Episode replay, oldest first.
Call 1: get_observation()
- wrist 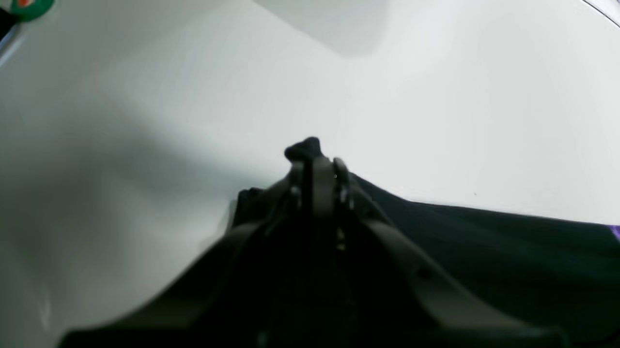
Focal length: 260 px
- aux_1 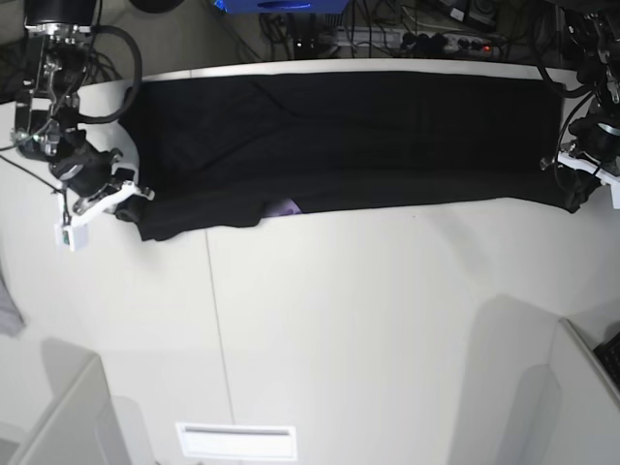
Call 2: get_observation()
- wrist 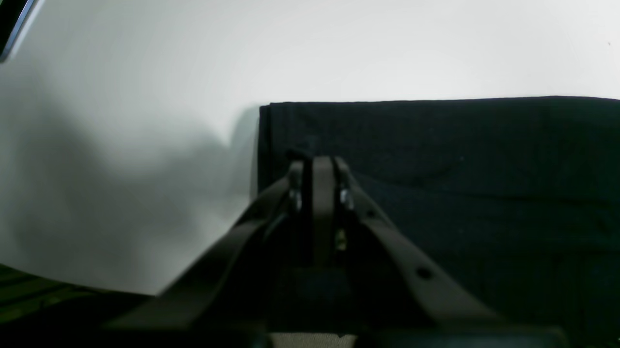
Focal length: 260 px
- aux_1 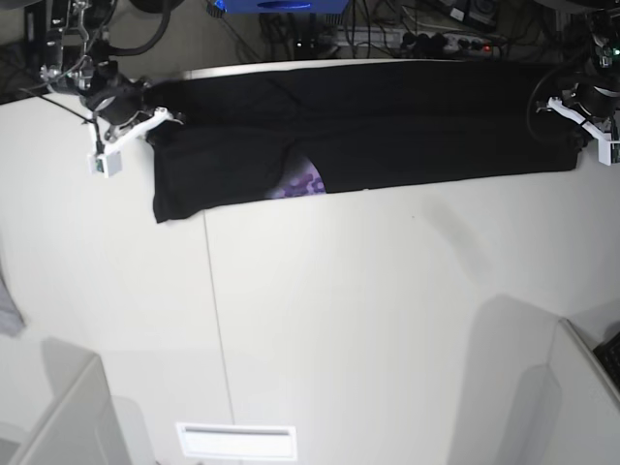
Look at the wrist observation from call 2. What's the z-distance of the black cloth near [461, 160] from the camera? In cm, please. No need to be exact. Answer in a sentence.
Relative to the camera, the black cloth near [461, 160] sits at a depth of 19cm.
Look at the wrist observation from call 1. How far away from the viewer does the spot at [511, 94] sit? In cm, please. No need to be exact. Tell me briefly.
Measured from the camera, the spot at [511, 94] is 33cm away.
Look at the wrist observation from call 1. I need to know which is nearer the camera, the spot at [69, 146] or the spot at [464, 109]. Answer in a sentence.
Looking at the spot at [69, 146] and the spot at [464, 109], the camera sits closer to the spot at [69, 146].
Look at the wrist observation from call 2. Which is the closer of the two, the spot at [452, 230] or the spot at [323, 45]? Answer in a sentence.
Of the spot at [452, 230] and the spot at [323, 45], the lower depth value goes to the spot at [452, 230].
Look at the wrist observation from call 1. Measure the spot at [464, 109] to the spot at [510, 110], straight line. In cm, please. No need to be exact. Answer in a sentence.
A straight line from the spot at [464, 109] to the spot at [510, 110] would be 6cm long.
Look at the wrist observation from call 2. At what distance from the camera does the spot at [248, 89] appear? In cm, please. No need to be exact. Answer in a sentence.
The distance between the lens and the spot at [248, 89] is 23cm.
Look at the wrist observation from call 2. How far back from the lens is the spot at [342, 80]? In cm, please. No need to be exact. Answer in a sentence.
Looking through the camera, the spot at [342, 80] is about 22cm away.
